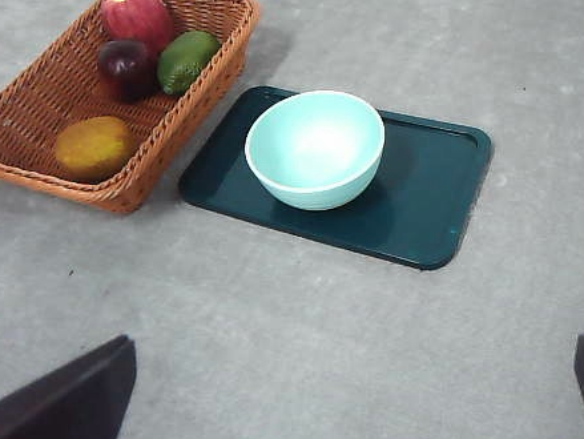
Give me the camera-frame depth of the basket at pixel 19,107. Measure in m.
0.620 m
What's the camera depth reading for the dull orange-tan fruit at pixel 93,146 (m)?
0.563 m
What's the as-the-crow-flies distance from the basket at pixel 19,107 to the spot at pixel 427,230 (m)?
0.416 m
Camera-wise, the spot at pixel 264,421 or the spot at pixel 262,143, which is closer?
the spot at pixel 264,421
